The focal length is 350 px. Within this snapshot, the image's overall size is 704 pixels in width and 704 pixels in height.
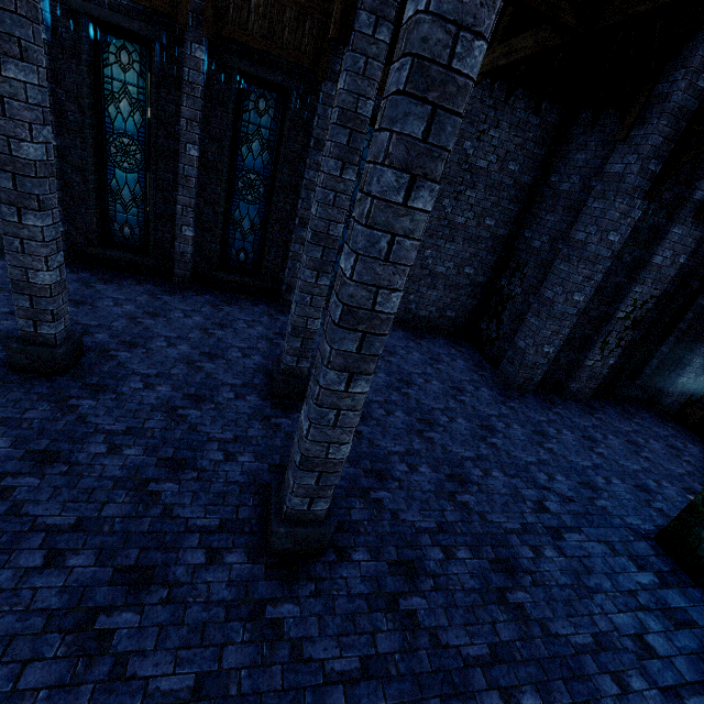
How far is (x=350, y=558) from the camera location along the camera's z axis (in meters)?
4.34

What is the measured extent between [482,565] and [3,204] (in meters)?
7.86

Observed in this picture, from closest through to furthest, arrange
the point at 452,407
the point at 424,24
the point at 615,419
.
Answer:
the point at 424,24 < the point at 452,407 < the point at 615,419

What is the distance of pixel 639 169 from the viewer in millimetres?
7426

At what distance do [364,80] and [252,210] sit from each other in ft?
19.8

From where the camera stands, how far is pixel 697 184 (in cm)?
793

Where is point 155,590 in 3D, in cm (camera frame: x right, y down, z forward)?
(-195, 237, 350)

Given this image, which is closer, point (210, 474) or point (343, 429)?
point (343, 429)

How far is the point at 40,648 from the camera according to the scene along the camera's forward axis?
2930 mm

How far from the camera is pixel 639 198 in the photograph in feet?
25.4

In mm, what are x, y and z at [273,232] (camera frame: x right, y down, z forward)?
(-2243, -3404, 10039)

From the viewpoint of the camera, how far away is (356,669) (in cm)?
338

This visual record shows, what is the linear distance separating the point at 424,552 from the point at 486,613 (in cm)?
92

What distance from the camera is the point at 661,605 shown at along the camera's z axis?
4.98 meters

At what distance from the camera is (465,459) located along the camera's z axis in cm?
666

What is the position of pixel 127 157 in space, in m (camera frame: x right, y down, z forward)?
(-5.62, -4.85, 8.79)

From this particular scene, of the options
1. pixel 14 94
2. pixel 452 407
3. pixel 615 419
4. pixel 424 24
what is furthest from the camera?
pixel 615 419

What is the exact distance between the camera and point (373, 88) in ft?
15.4

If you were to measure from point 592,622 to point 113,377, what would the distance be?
7.87 meters

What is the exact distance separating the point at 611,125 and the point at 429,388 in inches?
300

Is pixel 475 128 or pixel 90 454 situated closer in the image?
pixel 90 454

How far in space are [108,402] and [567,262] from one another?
10.1 m
